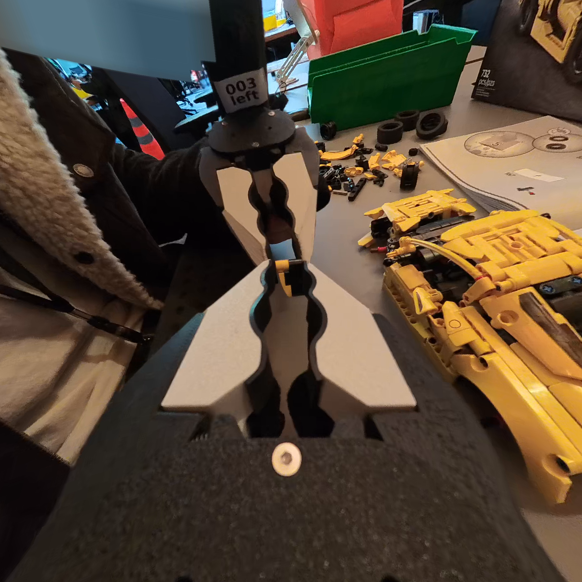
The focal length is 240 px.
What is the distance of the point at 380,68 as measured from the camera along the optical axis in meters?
0.44

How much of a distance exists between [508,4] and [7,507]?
79.4 cm

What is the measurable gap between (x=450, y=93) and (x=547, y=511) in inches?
25.14

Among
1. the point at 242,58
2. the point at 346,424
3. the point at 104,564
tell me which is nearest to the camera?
the point at 104,564

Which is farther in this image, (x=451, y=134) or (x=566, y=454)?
(x=451, y=134)

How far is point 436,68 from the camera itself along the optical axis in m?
0.45

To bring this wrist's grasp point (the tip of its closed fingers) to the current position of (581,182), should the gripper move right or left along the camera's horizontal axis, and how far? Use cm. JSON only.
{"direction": "right", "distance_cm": 29.5}

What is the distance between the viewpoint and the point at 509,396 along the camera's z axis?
125 mm

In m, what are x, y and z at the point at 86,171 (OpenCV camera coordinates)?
(-0.193, -0.113, 0.230)

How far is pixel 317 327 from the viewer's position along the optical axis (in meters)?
0.10

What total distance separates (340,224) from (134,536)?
1.058ft

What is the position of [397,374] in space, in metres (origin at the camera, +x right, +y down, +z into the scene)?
(0.031, 0.024, 0.071)

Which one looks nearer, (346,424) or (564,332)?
(346,424)

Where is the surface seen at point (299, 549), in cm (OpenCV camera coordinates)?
(0.1, 4.1, 3.9)

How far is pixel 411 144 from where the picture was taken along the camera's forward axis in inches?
16.68

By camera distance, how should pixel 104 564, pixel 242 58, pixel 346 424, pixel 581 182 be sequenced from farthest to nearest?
pixel 581 182
pixel 242 58
pixel 346 424
pixel 104 564

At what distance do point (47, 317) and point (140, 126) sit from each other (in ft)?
7.06

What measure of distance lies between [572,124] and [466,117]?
153mm

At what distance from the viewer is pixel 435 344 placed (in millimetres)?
179

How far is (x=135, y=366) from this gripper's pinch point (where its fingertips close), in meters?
0.22

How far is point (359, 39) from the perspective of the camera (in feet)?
2.69

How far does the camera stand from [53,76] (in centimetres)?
22.2

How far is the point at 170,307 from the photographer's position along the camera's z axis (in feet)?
0.84

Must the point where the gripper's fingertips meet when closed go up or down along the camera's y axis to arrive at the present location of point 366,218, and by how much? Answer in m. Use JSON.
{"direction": "up", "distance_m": 0.079}

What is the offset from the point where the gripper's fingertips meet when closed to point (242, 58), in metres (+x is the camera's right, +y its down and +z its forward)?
(-0.033, -0.147, 0.018)

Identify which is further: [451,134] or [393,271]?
[451,134]

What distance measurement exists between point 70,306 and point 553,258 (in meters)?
0.36
